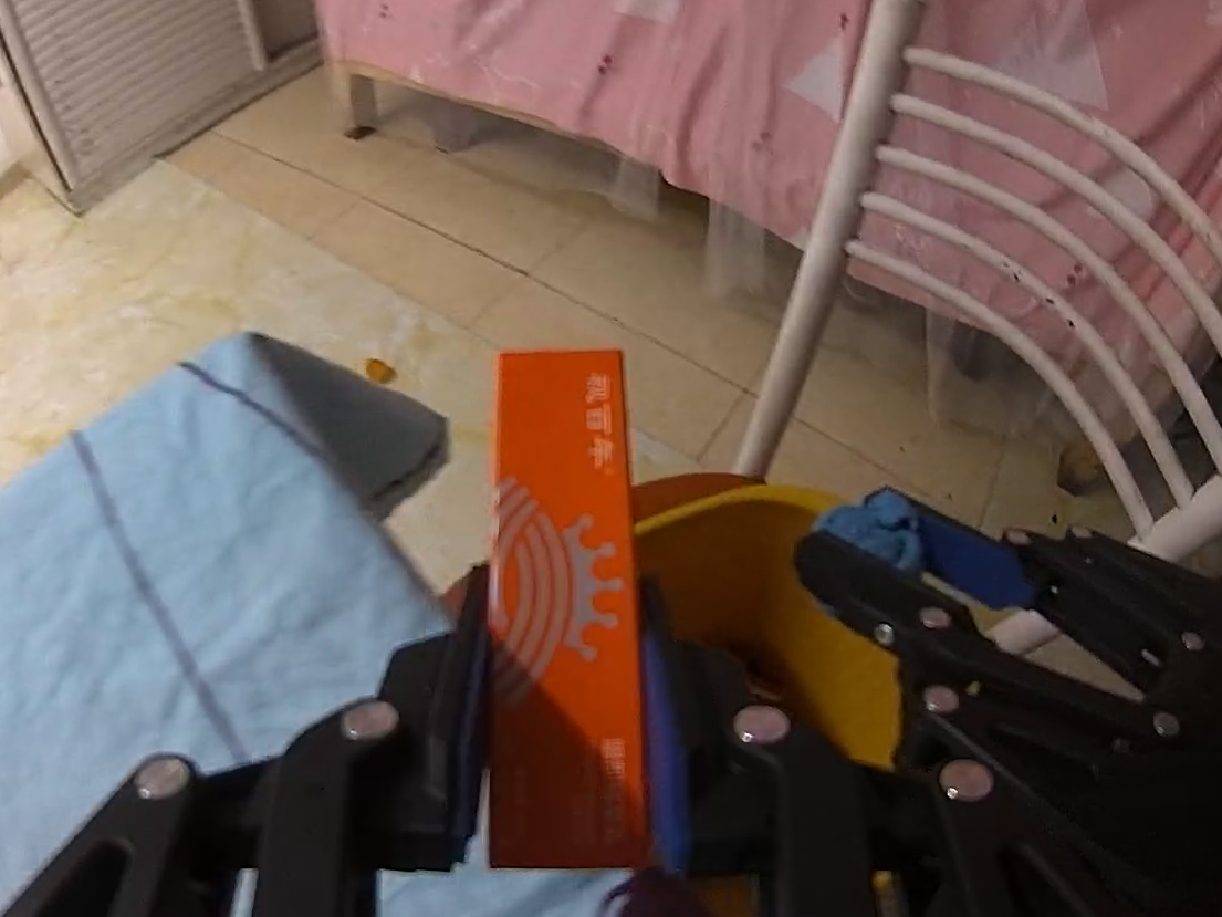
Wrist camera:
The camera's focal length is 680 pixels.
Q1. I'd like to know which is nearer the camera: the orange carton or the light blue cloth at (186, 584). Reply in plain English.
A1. It looks like the orange carton is nearer.

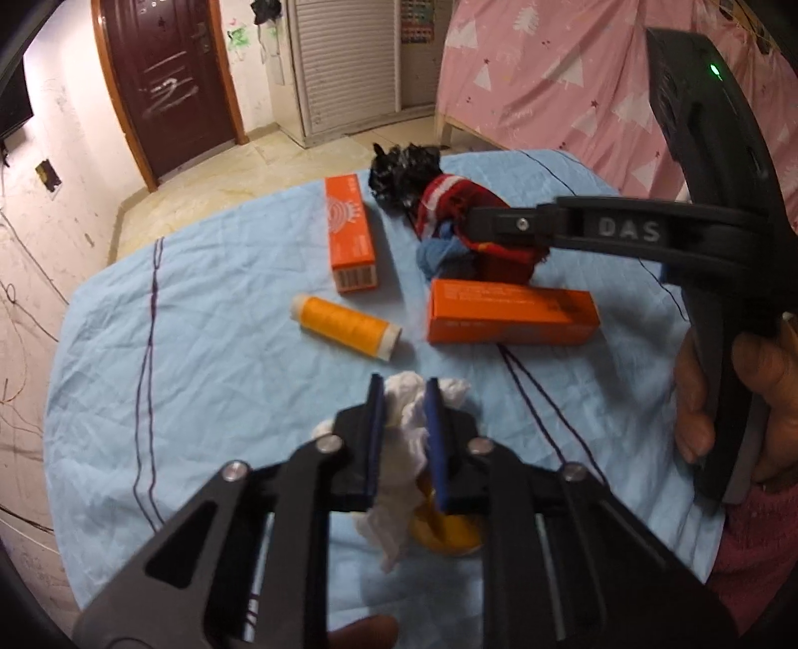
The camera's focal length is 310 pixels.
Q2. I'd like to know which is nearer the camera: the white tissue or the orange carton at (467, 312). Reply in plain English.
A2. It looks like the white tissue is nearer.

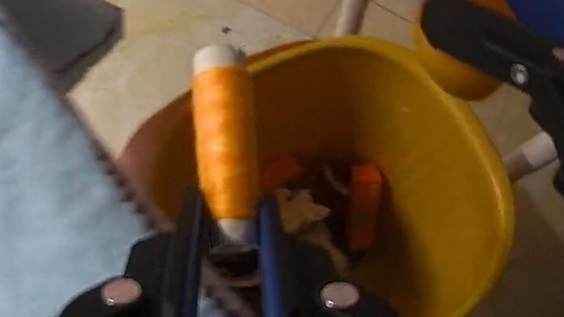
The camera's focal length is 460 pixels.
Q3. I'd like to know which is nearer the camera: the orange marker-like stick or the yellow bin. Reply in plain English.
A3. It looks like the orange marker-like stick is nearer.

